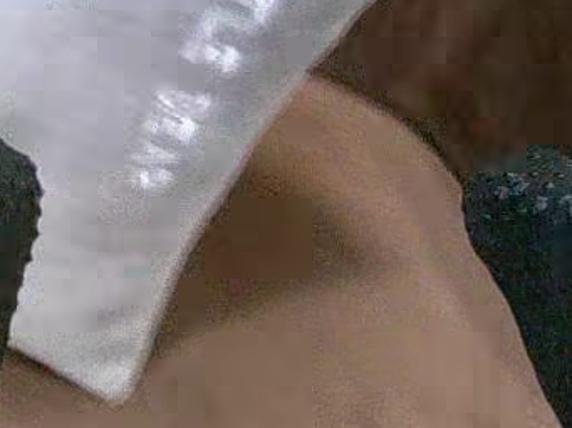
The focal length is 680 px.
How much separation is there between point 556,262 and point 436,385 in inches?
21.06

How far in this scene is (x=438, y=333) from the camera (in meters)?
0.631

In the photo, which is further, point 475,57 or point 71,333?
point 475,57

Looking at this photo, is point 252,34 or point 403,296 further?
point 403,296

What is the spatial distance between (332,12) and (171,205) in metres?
0.150

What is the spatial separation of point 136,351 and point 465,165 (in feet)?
1.384

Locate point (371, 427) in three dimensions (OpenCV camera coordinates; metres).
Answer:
(0.063, 0.162, 0.560)

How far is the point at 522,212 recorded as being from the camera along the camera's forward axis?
9.6 centimetres

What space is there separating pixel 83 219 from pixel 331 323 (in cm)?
26.3

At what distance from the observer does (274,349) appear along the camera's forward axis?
1.839 feet

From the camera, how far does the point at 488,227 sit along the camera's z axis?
0.104 metres

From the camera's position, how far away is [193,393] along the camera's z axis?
1.734 feet

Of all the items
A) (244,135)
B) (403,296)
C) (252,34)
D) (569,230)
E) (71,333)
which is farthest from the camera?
(403,296)

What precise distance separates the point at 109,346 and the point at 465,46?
0.466 meters

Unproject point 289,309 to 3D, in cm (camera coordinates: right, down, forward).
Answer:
(0.1, 7.8, 58.4)

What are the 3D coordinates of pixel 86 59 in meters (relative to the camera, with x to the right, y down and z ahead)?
(-0.101, -0.078, 0.332)

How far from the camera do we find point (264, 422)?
534 mm

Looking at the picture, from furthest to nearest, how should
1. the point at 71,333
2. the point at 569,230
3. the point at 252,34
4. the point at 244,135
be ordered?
the point at 71,333 → the point at 244,135 → the point at 252,34 → the point at 569,230

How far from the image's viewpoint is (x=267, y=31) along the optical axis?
33.3 centimetres

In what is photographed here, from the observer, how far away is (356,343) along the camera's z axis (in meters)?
0.590

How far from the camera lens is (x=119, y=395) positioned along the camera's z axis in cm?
51.6

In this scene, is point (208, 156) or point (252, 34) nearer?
point (252, 34)

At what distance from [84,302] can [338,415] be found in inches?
8.74
